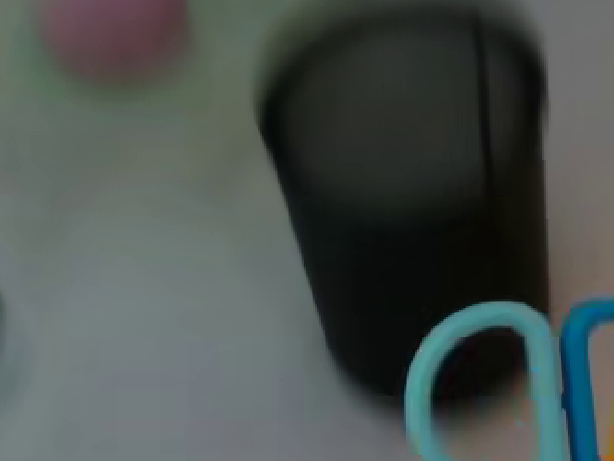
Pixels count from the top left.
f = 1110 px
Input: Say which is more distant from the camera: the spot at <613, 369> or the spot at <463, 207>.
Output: I'd go with the spot at <613, 369>.
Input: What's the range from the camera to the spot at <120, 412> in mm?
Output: That's 386 mm.
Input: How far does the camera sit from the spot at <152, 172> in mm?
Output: I'd say 445 mm.
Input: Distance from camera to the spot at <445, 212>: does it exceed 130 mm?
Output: yes
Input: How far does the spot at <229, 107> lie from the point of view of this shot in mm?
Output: Close to 457 mm.
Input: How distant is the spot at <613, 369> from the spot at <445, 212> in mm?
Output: I get 104 mm.
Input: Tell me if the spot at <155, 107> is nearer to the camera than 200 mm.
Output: no
